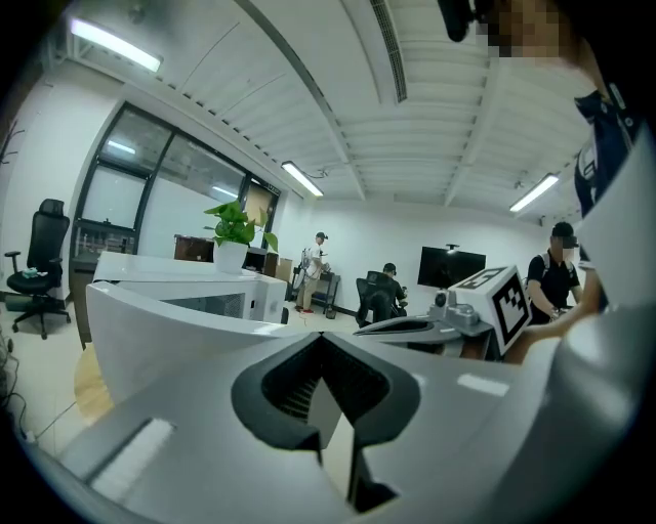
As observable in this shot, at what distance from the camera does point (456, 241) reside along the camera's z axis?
8.421 feet

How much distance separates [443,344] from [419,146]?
2616 millimetres

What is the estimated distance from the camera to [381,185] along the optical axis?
2.999 meters

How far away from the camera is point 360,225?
338.9 centimetres

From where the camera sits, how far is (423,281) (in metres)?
2.467

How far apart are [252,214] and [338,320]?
9.317 ft

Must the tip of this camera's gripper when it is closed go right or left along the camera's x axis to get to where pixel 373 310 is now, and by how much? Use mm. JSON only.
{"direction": "right", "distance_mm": 654}

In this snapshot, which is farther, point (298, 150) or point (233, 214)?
point (298, 150)

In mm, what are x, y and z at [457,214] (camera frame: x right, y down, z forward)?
(2724, -972, 2578)

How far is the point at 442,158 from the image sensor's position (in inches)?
68.44

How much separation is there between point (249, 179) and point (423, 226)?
3708mm

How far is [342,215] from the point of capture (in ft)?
11.729

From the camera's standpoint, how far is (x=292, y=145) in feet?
7.317

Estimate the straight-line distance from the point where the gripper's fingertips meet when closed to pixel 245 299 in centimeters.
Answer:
33.3

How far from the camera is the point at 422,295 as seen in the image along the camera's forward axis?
2.731 metres

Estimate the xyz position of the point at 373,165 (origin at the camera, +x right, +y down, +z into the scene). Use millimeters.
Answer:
(830, -1690, 2407)

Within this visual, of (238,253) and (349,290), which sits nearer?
(238,253)

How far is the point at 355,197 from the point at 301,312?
2.869 metres

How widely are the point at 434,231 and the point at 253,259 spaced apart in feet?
10.968

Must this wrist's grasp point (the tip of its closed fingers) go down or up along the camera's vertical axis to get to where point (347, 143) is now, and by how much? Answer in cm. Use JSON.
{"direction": "up", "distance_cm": 184.2}

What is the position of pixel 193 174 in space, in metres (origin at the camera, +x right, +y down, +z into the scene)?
(-2.151, -1.405, 1.845)

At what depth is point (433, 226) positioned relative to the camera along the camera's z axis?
277.7 cm

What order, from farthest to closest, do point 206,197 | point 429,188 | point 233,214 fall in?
point 429,188 > point 206,197 > point 233,214

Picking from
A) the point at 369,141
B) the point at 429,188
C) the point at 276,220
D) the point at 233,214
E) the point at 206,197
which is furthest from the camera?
the point at 276,220

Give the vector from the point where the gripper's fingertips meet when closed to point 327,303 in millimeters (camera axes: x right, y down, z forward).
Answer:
(15, 838, 3062)

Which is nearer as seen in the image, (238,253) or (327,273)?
(238,253)

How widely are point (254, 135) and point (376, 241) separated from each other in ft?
9.996
